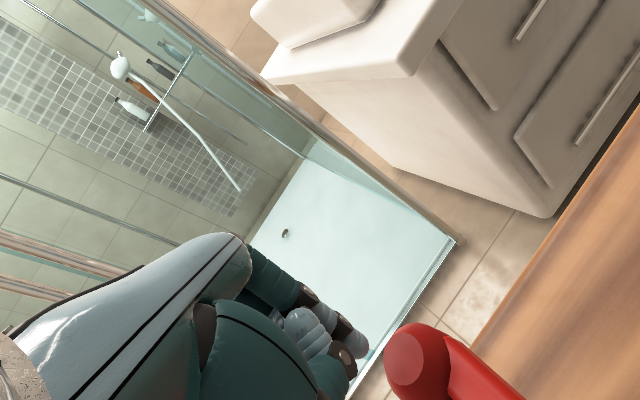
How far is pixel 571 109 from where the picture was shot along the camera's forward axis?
782 millimetres

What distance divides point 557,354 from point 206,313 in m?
0.24

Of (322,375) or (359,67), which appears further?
(359,67)

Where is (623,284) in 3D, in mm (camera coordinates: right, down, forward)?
(198, 55, 199)

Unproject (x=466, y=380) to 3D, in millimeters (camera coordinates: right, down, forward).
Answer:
(60, 74, 126)

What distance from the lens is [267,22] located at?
923 millimetres

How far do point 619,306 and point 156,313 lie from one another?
0.870 ft

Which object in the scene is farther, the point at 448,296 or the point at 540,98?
the point at 448,296

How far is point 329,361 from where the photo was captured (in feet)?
0.34

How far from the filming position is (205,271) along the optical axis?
8.7cm

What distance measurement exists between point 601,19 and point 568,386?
91.3 cm

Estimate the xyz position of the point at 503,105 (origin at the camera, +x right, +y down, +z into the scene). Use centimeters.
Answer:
(42.9, -22.1, 71.6)

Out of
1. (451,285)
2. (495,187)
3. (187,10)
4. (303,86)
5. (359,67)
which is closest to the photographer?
(359,67)

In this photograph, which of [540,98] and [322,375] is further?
[540,98]

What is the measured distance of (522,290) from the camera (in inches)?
9.47

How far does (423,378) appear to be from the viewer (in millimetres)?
131

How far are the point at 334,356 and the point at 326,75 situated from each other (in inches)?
27.91

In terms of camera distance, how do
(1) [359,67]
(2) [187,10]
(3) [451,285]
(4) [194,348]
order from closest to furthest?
(4) [194,348]
(1) [359,67]
(3) [451,285]
(2) [187,10]

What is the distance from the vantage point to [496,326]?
0.795 ft

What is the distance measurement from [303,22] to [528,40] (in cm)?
51.4

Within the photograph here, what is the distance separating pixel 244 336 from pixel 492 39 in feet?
2.42

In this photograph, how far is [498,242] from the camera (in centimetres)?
105.6

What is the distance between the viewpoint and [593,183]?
239 mm
